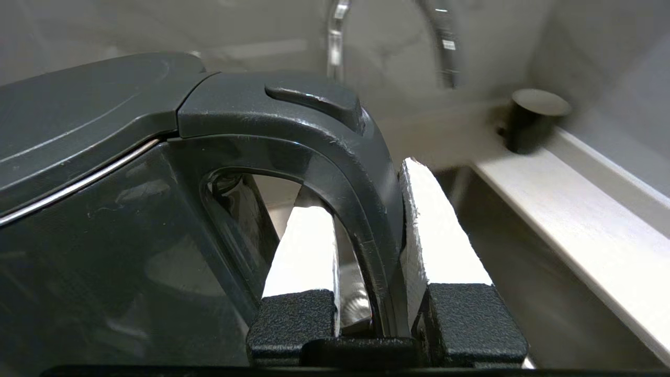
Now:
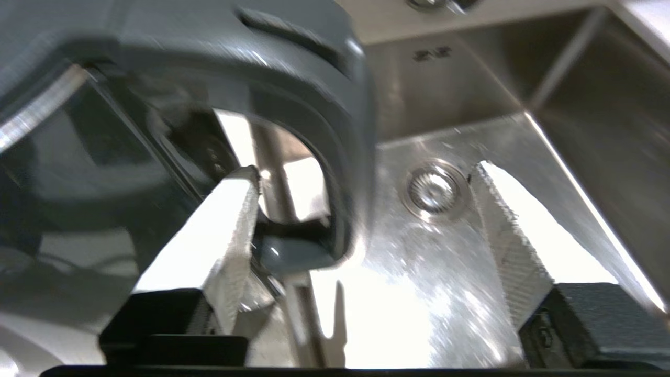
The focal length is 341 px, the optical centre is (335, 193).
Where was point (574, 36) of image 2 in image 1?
[452, 184]
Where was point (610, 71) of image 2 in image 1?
[480, 209]
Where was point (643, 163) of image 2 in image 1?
[516, 280]
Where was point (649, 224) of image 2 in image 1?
[534, 331]
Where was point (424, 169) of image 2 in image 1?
[352, 295]
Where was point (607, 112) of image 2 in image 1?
[486, 239]
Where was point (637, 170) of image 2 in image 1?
[515, 285]
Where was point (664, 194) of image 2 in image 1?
[534, 305]
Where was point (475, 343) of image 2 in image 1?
out of view
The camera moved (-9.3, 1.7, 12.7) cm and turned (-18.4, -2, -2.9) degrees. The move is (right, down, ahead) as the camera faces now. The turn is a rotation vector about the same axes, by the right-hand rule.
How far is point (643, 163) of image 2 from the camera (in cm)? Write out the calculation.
Same point in image 1: (516, 280)
Lens distortion: small
With the camera's turn undone = (516, 280) rotated by (18.4, 2, 2.9) degrees = (523, 178)
Disparity in x = 523 − 643 = -120 px
Pixels from centre = 523 − 335 = 188 px
Depth = (focal length × move right − pixels from centre × move ahead) ÷ disparity = (341 × (-9.3) − 188 × 12.7) ÷ (-120) = (-3171.3 − 2387.6) ÷ (-120) = -5558.9 ÷ (-120) = 46.3 cm
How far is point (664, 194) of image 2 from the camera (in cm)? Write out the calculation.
Same point in image 1: (534, 305)
Lens distortion: small
With the camera's turn undone = (534, 305) rotated by (18.4, 2, 2.9) degrees = (536, 203)
Disparity in x = 536 − 664 = -128 px
Pixels from centre = 536 − 335 = 201 px
Depth = (focal length × move right − pixels from centre × move ahead) ÷ disparity = (341 × (-9.3) − 201 × 12.7) ÷ (-128) = (-3171.3 − 2552.7) ÷ (-128) = -5724 ÷ (-128) = 44.7 cm
